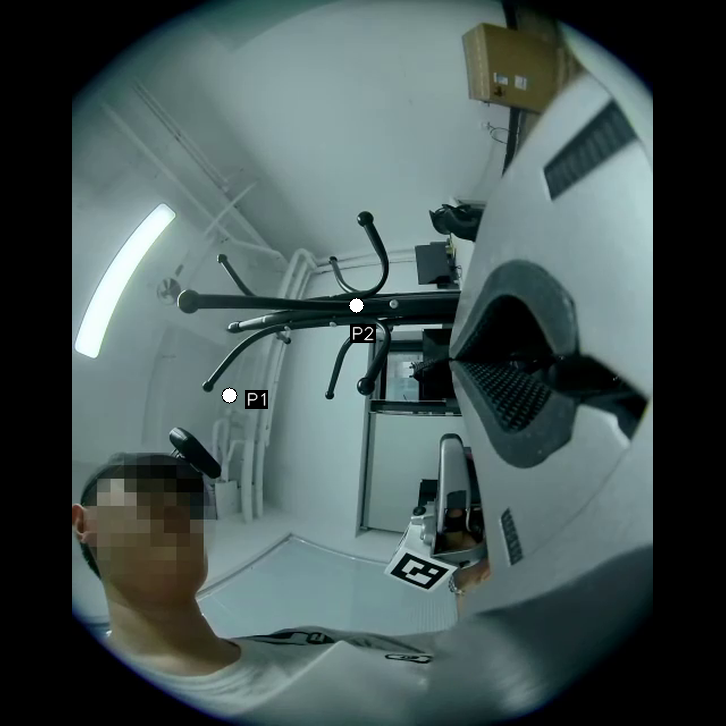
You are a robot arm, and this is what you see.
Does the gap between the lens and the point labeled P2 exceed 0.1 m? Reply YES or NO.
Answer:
YES.
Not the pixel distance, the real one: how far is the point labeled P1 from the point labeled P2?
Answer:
roughly 2.48 m
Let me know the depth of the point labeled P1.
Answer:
Looks like 1.91 m.
